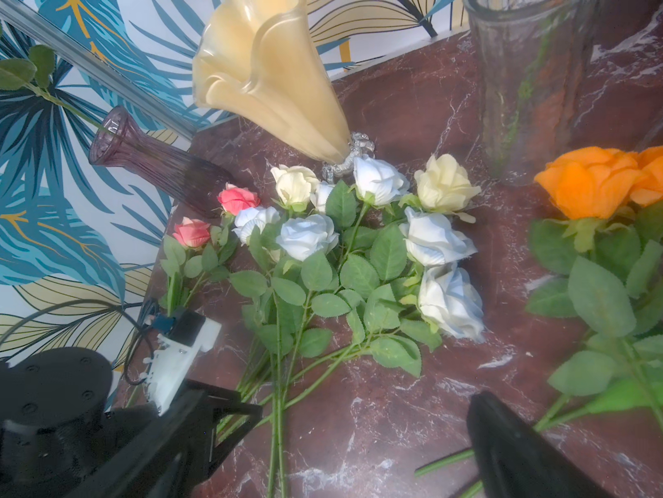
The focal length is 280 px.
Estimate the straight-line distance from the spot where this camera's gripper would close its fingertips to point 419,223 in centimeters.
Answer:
22.8

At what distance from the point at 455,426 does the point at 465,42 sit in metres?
0.463

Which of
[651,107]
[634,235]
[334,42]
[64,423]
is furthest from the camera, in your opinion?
[334,42]

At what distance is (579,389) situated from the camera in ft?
0.771

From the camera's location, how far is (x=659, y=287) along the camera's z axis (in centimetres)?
20.6

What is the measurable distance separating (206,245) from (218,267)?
48 mm

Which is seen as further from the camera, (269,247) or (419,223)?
(269,247)

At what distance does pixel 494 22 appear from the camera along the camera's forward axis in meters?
0.165

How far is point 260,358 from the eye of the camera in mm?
421

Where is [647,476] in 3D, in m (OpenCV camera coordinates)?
(0.240, 0.161, 0.211)

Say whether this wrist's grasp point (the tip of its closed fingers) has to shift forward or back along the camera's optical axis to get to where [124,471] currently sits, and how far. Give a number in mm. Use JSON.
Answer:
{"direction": "back", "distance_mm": 32}

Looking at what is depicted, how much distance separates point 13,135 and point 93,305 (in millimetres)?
339

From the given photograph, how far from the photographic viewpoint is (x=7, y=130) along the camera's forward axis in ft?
1.716

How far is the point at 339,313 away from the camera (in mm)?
374

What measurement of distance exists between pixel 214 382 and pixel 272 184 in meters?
0.337

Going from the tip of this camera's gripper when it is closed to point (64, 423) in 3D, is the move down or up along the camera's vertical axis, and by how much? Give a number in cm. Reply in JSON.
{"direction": "down", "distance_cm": 5.2}

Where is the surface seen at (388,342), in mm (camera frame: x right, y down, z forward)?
(67, 100, 324)

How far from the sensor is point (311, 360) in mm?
386

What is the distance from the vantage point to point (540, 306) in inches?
10.59

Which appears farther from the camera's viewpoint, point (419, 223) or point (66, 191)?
point (66, 191)

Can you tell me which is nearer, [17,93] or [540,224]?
[540,224]

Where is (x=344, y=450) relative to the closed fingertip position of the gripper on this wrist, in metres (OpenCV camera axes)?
(0.013, 0.171, 0.235)

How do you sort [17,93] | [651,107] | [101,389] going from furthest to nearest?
[17,93], [651,107], [101,389]

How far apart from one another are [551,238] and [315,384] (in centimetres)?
31.0

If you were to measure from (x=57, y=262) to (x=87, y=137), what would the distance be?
25.9cm

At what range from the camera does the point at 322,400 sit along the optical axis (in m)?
0.362

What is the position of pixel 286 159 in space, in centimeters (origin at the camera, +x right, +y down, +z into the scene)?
(-8.5, -15.9, 53.1)
